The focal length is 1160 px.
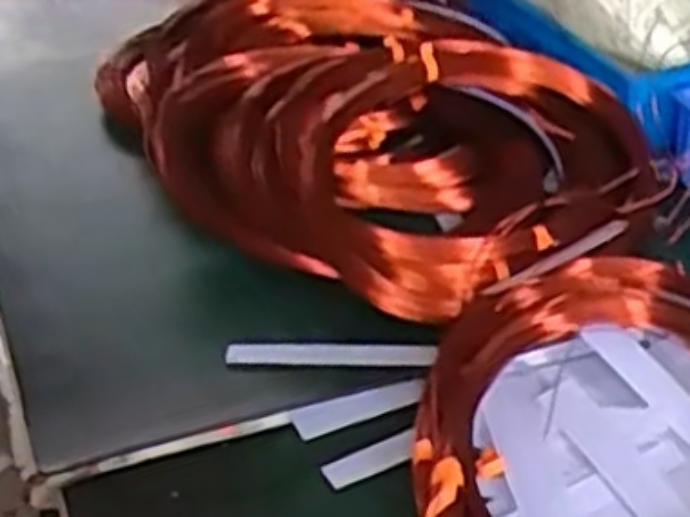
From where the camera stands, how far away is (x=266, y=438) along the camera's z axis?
0.53 meters

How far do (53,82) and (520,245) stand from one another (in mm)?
392

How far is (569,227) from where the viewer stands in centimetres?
62.0

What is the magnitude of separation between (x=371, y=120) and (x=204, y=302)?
0.551ft

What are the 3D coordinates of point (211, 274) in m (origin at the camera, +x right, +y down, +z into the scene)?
(-0.072, 0.009, 0.639)

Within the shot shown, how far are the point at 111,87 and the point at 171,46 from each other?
0.197ft

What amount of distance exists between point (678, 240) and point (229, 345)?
10.30 inches

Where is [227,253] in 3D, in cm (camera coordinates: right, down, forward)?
(-6.3, -0.3, 64.2)

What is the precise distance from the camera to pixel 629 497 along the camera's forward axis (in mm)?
507

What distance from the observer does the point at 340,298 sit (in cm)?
60.2

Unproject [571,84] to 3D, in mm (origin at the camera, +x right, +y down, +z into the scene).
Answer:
(125, -96, 634)

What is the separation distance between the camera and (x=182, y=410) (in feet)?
1.73

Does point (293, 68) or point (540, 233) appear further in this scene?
point (293, 68)

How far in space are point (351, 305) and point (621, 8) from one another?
296 mm

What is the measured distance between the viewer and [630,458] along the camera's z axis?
1.696 ft

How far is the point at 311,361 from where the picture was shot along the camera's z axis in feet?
1.86

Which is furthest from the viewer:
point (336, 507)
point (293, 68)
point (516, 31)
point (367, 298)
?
point (516, 31)

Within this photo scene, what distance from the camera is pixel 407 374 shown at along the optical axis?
55.2cm

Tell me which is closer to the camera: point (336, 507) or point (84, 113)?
point (336, 507)

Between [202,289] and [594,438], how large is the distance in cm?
22.9

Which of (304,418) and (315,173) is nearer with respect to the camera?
(304,418)

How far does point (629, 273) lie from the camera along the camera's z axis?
0.57m

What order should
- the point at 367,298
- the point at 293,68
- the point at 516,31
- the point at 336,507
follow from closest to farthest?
the point at 336,507
the point at 367,298
the point at 293,68
the point at 516,31
